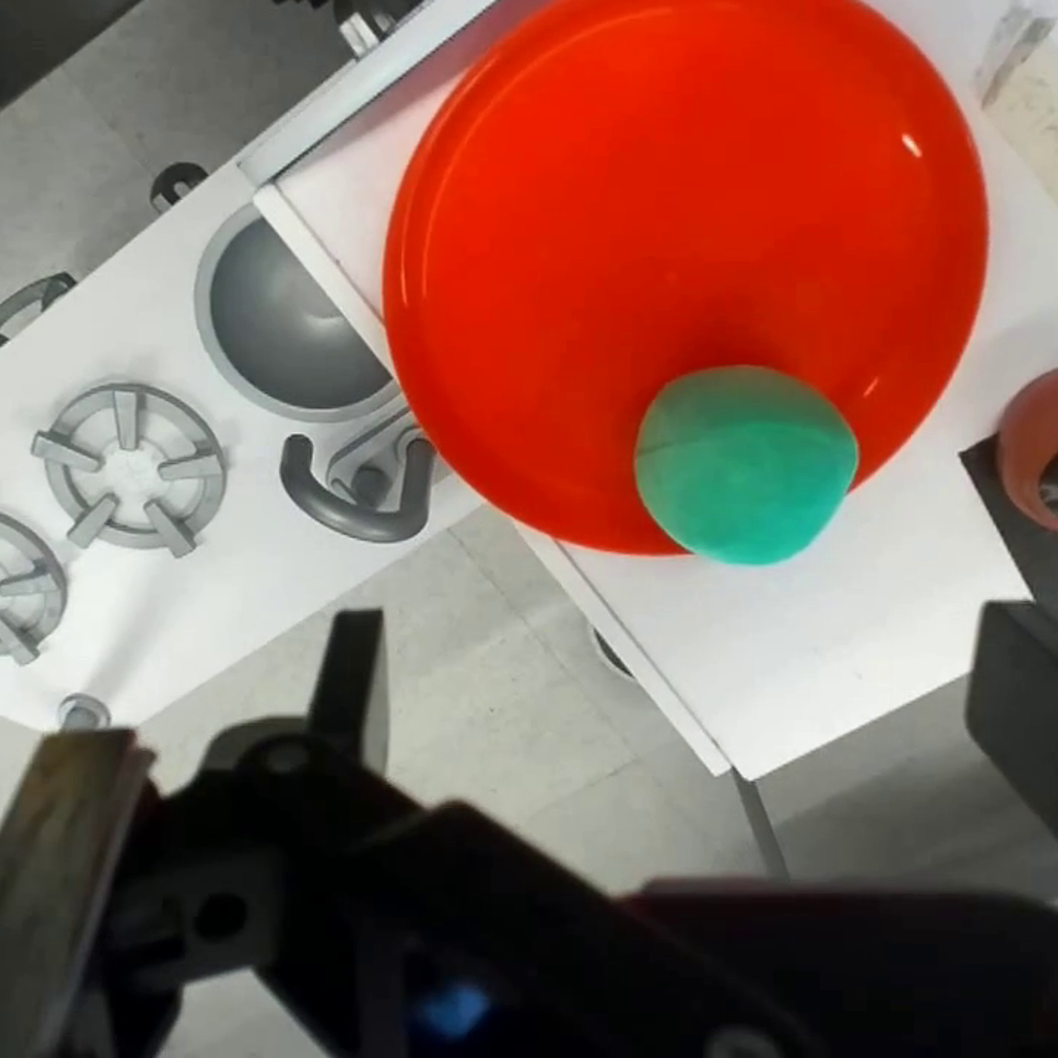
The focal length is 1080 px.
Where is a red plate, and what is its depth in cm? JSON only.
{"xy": [682, 193], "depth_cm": 33.0}
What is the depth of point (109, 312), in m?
0.750
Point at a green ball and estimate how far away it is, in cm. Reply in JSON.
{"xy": [745, 466], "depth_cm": 31.8}
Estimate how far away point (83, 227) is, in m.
1.163
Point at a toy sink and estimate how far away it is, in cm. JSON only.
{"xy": [293, 315], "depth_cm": 77.5}
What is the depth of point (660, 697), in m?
0.430
